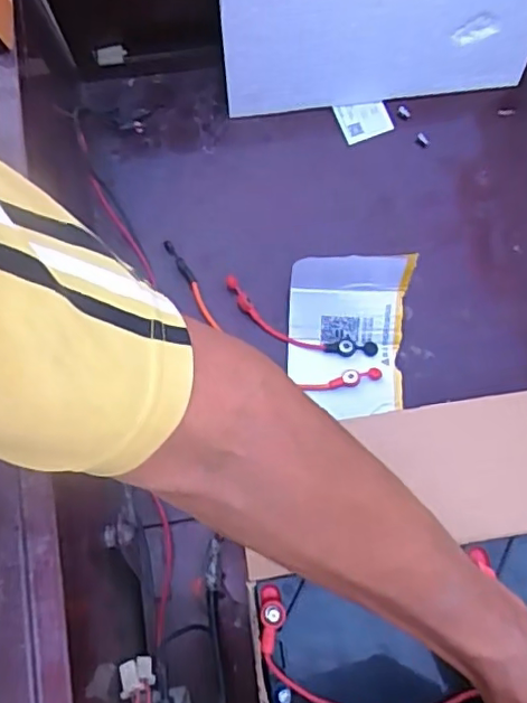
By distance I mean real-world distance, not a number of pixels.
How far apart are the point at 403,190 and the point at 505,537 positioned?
0.33 metres

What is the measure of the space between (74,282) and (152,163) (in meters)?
0.41

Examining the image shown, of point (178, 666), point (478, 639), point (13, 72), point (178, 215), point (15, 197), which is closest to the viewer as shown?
point (15, 197)

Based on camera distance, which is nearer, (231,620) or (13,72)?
(13,72)

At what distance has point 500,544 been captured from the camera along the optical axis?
463 mm

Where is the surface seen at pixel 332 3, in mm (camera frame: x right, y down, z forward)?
(58, -292, 509)

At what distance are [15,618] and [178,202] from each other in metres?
0.37

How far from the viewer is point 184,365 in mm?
258

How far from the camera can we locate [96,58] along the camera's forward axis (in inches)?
23.16

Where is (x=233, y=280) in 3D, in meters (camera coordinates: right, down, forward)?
(-0.028, -0.066, 0.575)

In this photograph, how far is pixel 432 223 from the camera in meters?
0.61

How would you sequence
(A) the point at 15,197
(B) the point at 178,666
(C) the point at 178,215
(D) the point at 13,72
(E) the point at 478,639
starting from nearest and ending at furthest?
(A) the point at 15,197 < (E) the point at 478,639 < (D) the point at 13,72 < (B) the point at 178,666 < (C) the point at 178,215

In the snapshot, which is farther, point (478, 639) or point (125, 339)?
point (478, 639)

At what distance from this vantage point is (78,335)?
21.7 cm

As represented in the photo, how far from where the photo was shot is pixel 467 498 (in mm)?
465

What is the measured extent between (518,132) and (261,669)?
1.754ft

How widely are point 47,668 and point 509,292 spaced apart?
0.48 metres

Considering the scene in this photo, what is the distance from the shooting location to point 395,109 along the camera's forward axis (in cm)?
62.5

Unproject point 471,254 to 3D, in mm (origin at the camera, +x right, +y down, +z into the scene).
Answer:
(199, -93, 603)

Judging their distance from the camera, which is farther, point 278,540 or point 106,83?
point 106,83

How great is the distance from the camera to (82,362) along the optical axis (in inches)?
8.66

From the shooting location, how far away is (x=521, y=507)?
46.0 centimetres

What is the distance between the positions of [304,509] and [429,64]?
0.47m
